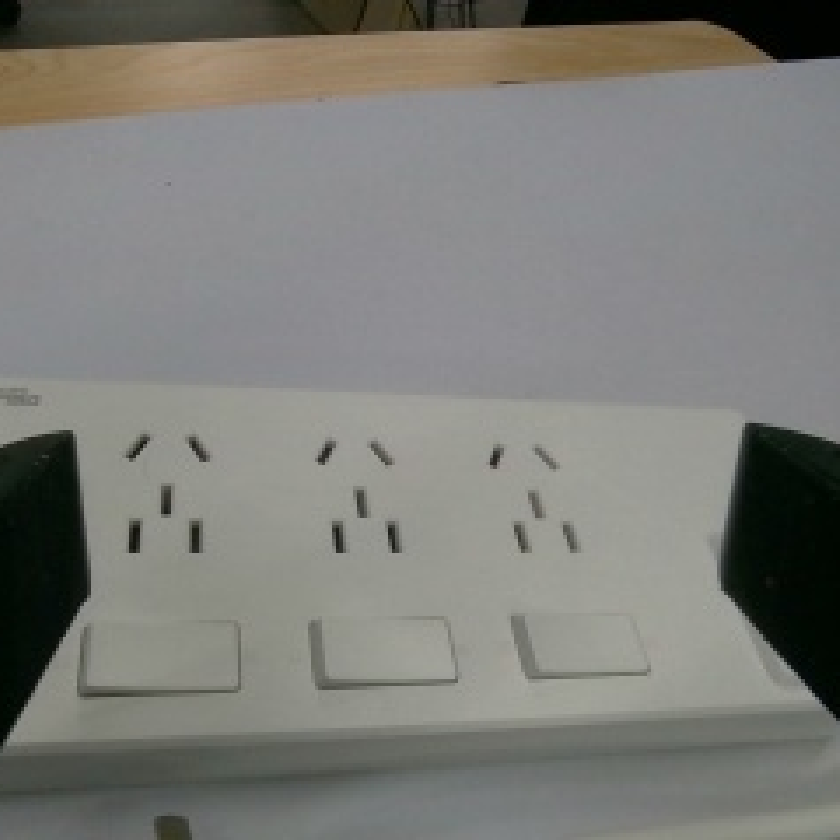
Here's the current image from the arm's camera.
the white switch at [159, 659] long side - 0.03 m
